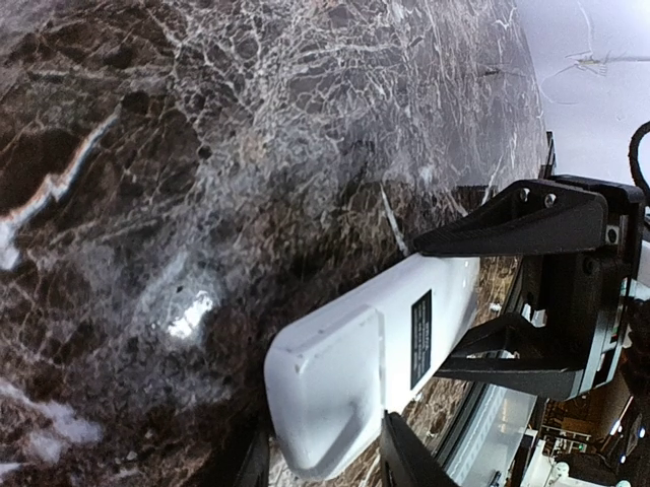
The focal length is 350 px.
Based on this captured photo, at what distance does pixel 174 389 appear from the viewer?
0.08m

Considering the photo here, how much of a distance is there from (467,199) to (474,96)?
75 mm

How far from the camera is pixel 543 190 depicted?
13.1 cm

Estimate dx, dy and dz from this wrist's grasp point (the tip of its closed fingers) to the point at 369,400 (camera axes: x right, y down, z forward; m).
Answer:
(0.013, -0.007, 0.004)

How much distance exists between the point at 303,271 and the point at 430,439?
0.543 ft

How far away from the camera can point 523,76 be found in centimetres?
33.9

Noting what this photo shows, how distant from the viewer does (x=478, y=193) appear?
210mm

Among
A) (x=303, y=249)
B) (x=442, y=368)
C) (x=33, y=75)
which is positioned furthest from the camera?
(x=442, y=368)

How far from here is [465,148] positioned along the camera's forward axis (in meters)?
0.19

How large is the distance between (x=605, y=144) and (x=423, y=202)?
582 millimetres

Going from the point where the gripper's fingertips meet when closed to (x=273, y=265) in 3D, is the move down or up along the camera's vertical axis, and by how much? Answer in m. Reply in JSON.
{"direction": "up", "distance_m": 0.048}

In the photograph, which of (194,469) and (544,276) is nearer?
(194,469)

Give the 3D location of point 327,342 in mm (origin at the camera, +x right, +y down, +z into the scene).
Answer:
(3, 23, 80)

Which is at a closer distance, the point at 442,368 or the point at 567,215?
the point at 567,215

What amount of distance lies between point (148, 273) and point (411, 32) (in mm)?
156

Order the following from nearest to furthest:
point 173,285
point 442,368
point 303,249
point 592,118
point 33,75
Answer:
point 33,75 → point 173,285 → point 303,249 → point 442,368 → point 592,118

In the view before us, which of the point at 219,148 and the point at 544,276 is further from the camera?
the point at 544,276

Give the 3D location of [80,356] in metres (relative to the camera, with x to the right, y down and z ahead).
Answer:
(-0.050, 0.024, 0.060)

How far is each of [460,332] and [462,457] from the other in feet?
0.56

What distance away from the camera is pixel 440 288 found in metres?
0.13

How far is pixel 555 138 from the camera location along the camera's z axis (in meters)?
0.52

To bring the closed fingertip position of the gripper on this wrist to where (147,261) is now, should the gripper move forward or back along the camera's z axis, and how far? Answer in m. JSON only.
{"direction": "back", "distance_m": 0.021}

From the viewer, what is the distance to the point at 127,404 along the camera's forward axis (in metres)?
0.07

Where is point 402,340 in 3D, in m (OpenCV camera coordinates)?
(0.028, 0.031, 0.110)

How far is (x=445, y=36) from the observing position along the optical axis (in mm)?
173

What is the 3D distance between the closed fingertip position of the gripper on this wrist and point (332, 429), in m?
0.009

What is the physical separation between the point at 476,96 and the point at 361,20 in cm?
13.0
